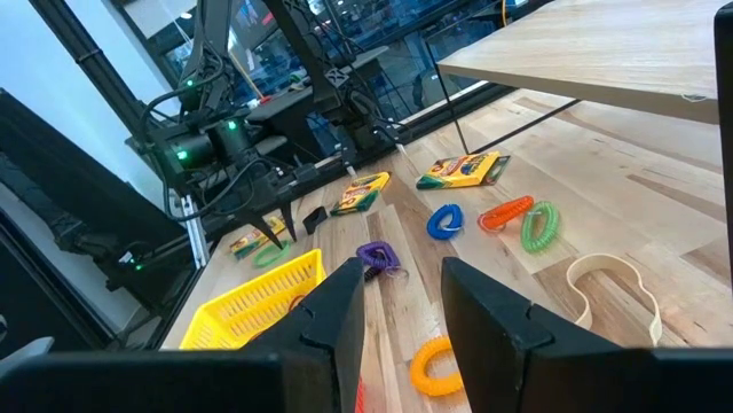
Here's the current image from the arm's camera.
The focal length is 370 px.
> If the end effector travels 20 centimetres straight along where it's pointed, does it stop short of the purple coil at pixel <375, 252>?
yes
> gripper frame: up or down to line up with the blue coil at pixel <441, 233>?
down
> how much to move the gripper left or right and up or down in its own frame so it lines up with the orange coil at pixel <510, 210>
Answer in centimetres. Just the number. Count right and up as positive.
[12.4, -7.9]
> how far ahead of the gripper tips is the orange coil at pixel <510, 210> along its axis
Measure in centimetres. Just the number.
25.8
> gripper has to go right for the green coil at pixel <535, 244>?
yes
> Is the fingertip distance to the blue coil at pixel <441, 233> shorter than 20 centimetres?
no
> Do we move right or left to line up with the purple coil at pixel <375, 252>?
left
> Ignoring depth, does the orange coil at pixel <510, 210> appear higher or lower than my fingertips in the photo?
higher
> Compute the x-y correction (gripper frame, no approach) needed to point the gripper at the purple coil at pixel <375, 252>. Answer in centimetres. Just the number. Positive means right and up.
[-1.4, -14.1]
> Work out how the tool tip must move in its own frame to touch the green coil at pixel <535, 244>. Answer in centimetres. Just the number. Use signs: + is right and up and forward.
[12.8, -9.0, 19.9]
